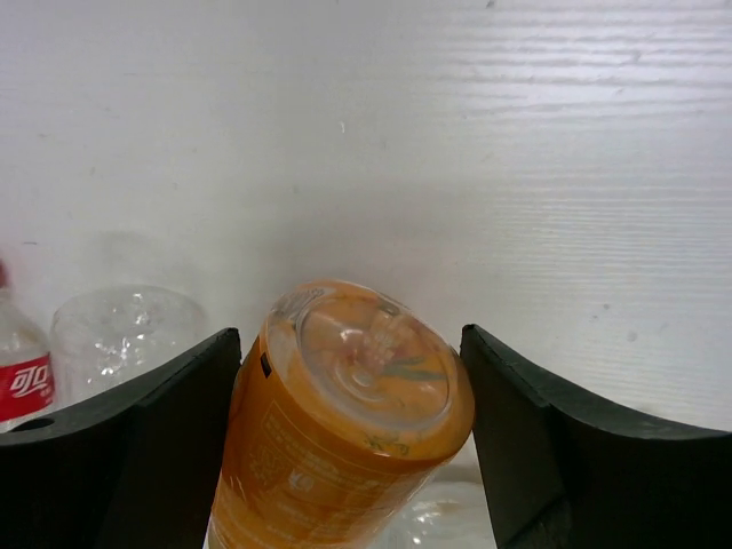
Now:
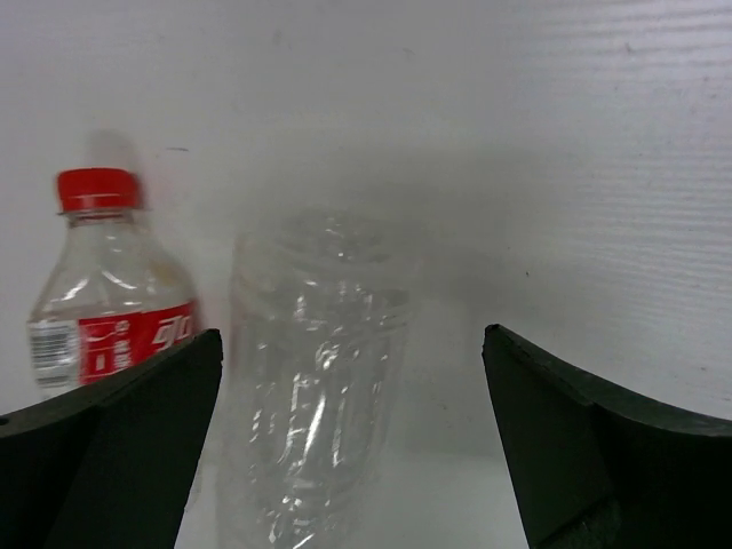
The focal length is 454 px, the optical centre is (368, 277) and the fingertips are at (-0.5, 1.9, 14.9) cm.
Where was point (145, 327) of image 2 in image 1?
[5, 377]
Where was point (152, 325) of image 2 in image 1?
[10, 375]
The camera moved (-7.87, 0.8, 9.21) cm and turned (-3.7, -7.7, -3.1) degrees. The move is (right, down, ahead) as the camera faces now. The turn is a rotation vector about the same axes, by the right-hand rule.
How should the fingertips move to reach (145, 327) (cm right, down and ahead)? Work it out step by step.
In image 1: (5, 377)
Lens distortion: too large to triangulate
Depth ≈ 18.9 cm
Right of the camera = (x - centre x) · depth / focal length = (145 - 368) · 18.9 / 454 = -9.3 cm
Down from the camera = (y - centre y) · depth / focal length = (327 - 277) · 18.9 / 454 = 2.1 cm
Offset = (right, down, depth) - fingertips = (-9.3, 2.1, 18.9) - (-0.5, 1.9, 14.9) = (-8.8, 0.2, 4.0) cm
Would closing now pinch that exact spot? no
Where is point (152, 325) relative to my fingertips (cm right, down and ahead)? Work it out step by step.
In image 1: (10, 375)
Lens distortion: too large to triangulate
Depth ≈ 19.0 cm
Right of the camera = (x - centre x) · depth / focal length = (152 - 368) · 19.0 / 454 = -9.0 cm
Down from the camera = (y - centre y) · depth / focal length = (325 - 277) · 19.0 / 454 = 2.0 cm
Offset = (right, down, depth) - fingertips = (-9.0, 2.0, 19.0) - (-0.5, 1.9, 14.9) = (-8.5, 0.1, 4.1) cm
Would closing now pinch that exact spot? no
